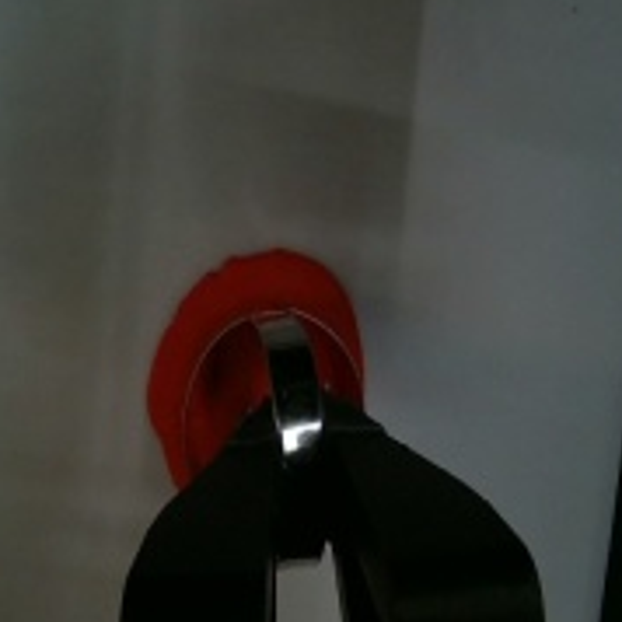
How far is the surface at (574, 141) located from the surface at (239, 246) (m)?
0.143 meters
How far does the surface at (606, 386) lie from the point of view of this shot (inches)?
9.4 inches
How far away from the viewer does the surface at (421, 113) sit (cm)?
23.3 centimeters
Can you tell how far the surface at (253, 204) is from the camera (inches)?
8.9 inches
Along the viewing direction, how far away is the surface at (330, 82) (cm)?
22.9 centimeters
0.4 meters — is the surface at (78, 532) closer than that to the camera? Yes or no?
yes
